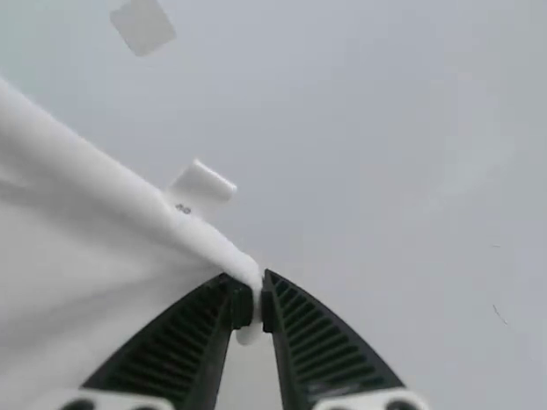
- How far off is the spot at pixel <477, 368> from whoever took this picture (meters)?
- 0.340m
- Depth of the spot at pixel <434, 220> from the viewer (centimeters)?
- 32.5cm
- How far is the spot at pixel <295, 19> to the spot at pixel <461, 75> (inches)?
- 5.4in
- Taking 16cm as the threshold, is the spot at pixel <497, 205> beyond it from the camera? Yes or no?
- yes
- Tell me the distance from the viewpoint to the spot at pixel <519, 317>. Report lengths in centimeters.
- 33.6cm
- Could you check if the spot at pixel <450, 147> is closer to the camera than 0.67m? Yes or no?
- yes
